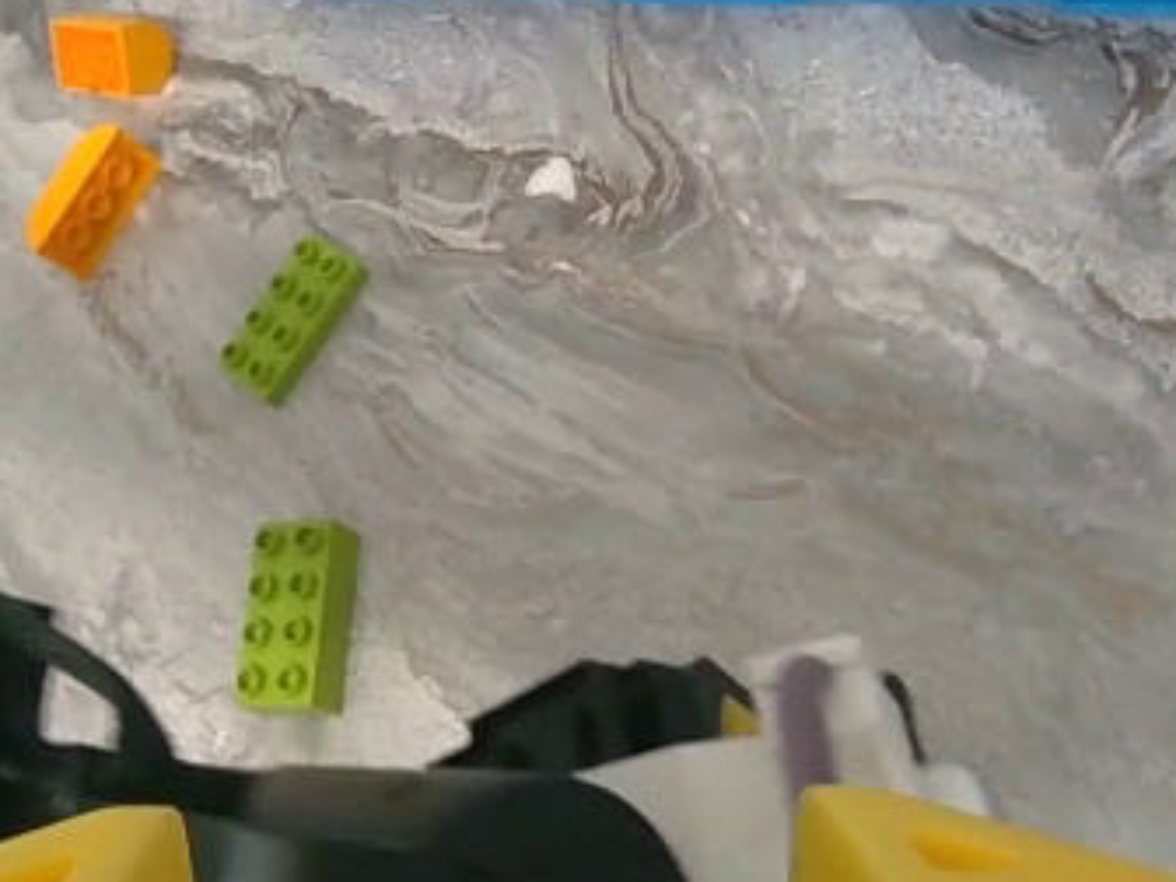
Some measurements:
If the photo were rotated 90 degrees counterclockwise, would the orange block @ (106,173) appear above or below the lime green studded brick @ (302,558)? below
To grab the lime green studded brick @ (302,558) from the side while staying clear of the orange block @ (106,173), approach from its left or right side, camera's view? right
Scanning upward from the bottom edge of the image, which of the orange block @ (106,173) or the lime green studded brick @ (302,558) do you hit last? the orange block
